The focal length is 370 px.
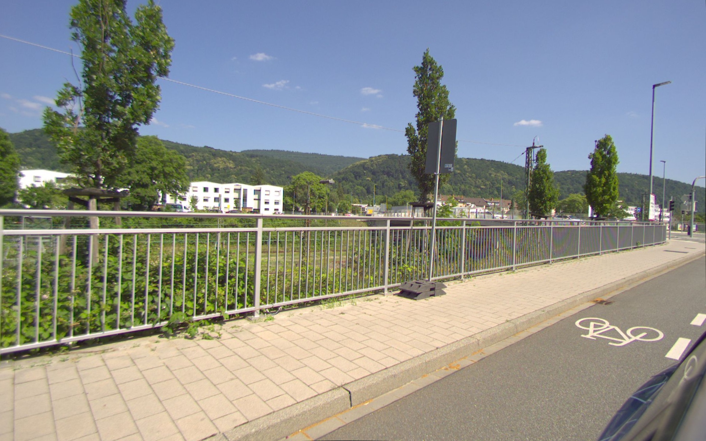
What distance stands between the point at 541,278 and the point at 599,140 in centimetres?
1417

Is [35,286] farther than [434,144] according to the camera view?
No

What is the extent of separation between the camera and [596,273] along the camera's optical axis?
928cm

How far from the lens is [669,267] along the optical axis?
11.7 m

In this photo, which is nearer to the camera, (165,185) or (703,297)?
(703,297)

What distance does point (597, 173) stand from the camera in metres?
18.4

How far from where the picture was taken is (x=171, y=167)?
74.8 meters

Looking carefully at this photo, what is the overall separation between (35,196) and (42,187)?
2.71 metres

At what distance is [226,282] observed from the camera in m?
41.8

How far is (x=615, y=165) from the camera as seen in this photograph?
59.3 feet

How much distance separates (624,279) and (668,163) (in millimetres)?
55844

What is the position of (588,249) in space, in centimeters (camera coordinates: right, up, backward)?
(880, -118, -1337)

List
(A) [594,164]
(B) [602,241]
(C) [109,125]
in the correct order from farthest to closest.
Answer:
1. (A) [594,164]
2. (B) [602,241]
3. (C) [109,125]

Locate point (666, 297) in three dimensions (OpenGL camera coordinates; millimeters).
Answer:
(6266, -1532, -7176)

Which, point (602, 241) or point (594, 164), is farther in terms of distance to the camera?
point (594, 164)

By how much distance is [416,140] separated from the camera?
9.23 metres

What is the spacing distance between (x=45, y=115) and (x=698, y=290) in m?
12.1

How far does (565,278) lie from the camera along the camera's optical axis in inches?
332

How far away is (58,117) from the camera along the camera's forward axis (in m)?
4.72

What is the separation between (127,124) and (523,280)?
305 inches

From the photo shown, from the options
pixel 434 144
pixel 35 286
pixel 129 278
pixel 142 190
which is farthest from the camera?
pixel 142 190

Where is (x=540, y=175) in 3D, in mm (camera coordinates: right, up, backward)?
(7289, 1500, -13852)

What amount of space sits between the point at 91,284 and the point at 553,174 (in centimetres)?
1451
